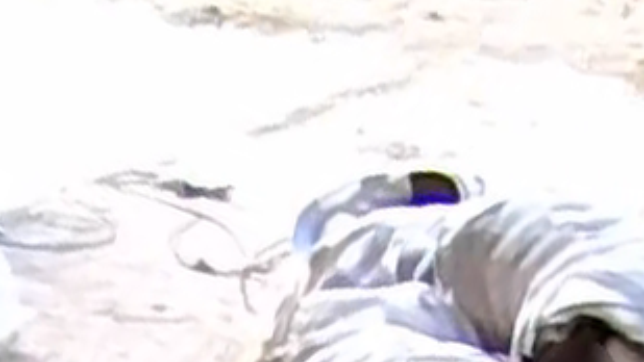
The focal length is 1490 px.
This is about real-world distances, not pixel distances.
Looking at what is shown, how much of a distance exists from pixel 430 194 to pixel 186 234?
2.467 ft

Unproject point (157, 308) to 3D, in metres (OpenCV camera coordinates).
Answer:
(-0.243, 0.190, 2.187)

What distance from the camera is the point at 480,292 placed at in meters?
1.39

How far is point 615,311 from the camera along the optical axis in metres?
1.17

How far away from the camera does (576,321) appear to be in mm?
1153

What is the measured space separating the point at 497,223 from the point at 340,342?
0.20 metres

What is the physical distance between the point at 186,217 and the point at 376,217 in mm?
822

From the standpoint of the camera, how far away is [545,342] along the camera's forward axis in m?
1.16

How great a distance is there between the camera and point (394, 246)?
1663 millimetres

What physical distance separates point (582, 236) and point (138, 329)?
96.4 cm

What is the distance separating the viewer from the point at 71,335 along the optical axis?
200.6cm

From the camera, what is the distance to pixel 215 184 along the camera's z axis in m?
2.67

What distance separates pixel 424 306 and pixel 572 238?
15.2 centimetres

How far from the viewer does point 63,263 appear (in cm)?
221.1

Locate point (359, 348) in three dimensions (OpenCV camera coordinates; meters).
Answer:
(0.031, 0.142, 1.261)

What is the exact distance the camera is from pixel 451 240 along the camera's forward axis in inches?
55.06

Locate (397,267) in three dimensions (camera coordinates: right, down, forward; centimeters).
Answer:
(7.9, 9.3, 160.3)
